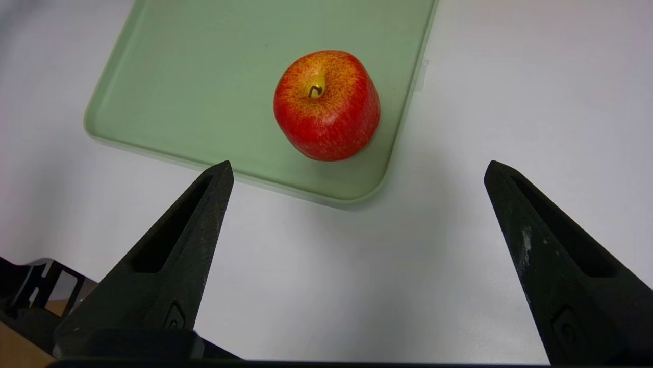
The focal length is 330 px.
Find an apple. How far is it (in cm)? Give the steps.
Location: (327, 109)
Edges: (300, 59), (354, 154)
Size in pixels = √((354 - 300)² + (154 - 59)²) = 109 px
Actual size ≈ 7.9 cm
Depth = focal length · actual size / size in pixels = 330 · 7.9 / 109 = 23.9 cm
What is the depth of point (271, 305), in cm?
27.3
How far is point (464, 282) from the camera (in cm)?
23.1
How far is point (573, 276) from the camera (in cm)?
7.1
